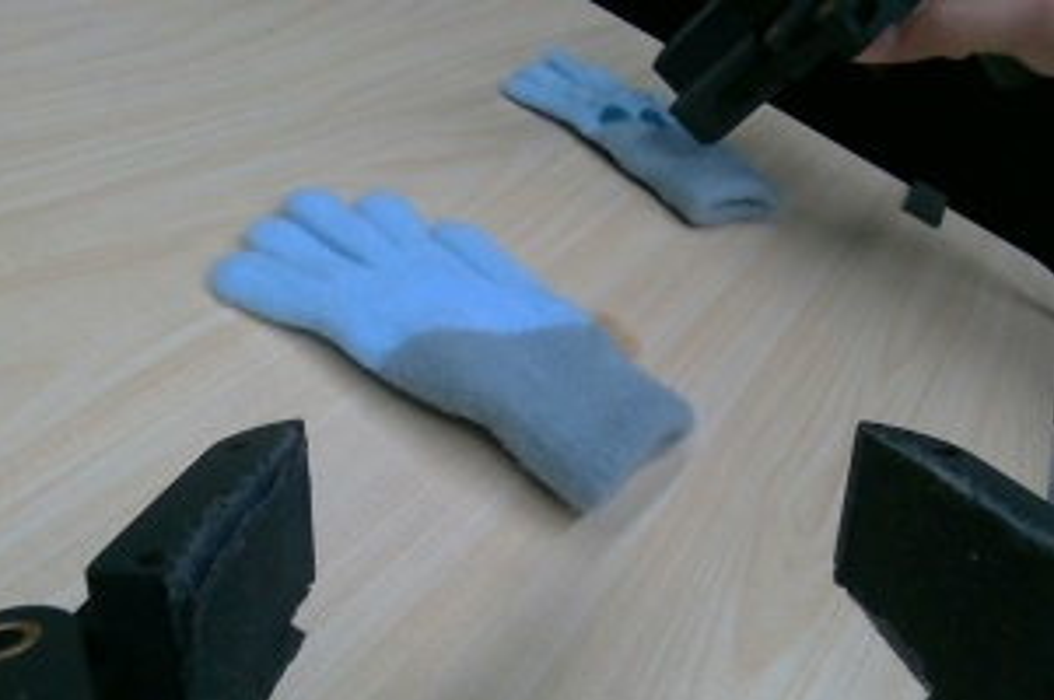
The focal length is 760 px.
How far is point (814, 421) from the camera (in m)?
0.250
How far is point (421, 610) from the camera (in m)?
0.162
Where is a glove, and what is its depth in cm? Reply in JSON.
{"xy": [404, 288], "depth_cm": 21.5}
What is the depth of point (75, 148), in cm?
22.6
